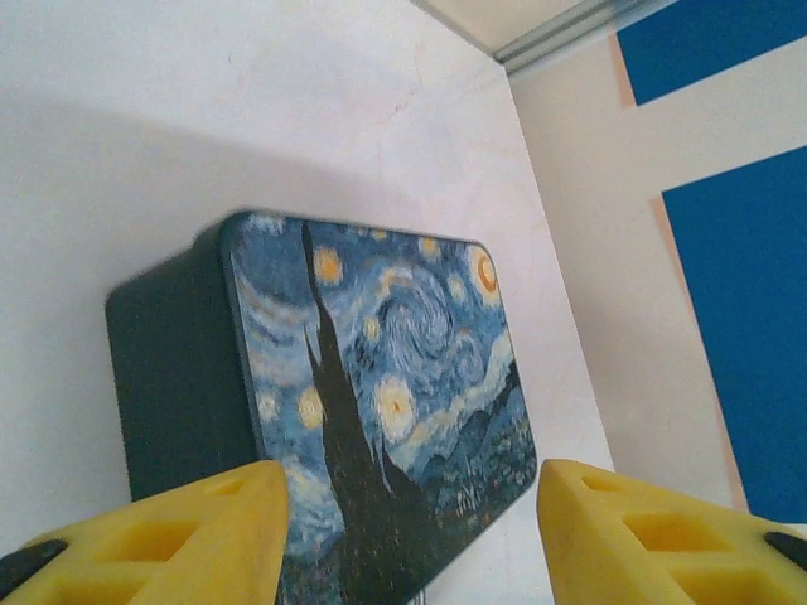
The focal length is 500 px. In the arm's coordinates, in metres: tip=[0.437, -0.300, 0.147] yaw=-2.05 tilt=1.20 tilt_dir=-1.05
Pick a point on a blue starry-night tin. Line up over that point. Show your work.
Blue starry-night tin: pixel (378, 378)
Going straight down, the gripper lands at: (102, 511)
Gap right in the image ≈ 0.047 m
Gap up in the image ≈ 0.042 m
Image right, in the arm's axes = (cos(yaw), sin(yaw)) = (cos(-2.05), sin(-2.05)) = (-0.461, -0.887)
Image up, in the arm's axes = (-sin(yaw), cos(yaw)) = (0.887, -0.461)
Move = gap right × image right + gap up × image up = 0.047 × (-0.461, -0.887) + 0.042 × (0.887, -0.461) = (0.016, -0.061) m
Target = tip + move = (0.437, -0.300) + (0.016, -0.061) = (0.453, -0.361) m
Length of the move = √(0.016² + (-0.061)²) = 0.063 m
Lined up before moving (within 0.02 m)? 0.063 ≥ 0.02, so no
